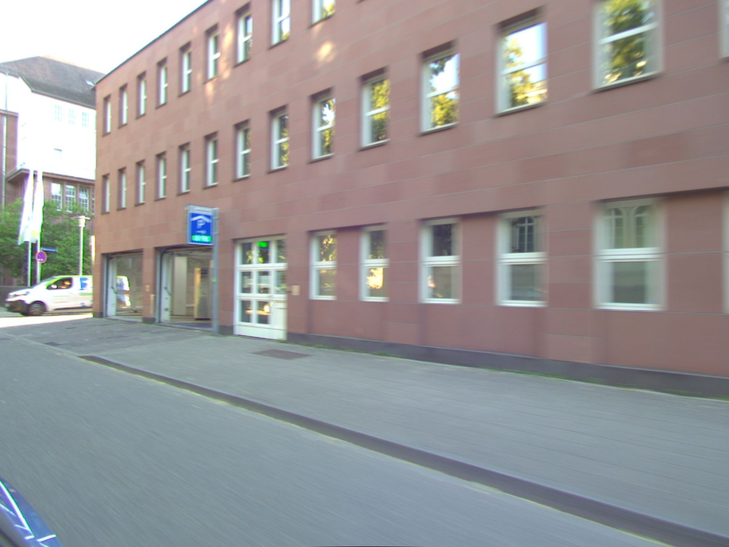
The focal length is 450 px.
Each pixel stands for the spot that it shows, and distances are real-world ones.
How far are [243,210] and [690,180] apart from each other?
9476 millimetres

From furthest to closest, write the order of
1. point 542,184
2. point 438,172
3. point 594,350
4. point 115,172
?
point 115,172
point 438,172
point 542,184
point 594,350

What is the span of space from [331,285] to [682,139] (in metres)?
6.98

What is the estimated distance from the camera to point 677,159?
575cm

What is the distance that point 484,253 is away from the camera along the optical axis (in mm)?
7516

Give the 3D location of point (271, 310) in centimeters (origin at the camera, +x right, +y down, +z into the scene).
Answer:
(-228, 88, 1123)

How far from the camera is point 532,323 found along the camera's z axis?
6964 millimetres

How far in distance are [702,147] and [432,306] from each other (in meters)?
4.45

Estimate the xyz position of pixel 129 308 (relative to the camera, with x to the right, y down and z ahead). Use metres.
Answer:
(-9.90, 1.45, 19.29)

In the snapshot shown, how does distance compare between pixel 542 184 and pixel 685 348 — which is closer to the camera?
pixel 685 348

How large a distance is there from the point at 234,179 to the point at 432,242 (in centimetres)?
623

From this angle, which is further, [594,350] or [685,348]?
[594,350]

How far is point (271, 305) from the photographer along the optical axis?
11238 millimetres

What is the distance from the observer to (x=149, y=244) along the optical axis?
15.2 meters

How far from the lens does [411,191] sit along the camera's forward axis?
8.34 metres

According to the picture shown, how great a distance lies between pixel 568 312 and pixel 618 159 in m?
2.17

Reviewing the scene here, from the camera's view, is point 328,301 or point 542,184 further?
point 328,301

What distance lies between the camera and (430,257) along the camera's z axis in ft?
27.3

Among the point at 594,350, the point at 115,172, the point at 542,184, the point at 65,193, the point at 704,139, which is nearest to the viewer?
the point at 704,139

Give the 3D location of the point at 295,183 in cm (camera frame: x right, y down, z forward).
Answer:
(-156, -201, 1040)

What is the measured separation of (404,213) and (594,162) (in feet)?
10.8

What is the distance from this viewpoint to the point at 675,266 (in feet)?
19.1

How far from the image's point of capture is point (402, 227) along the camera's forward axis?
8.52 meters
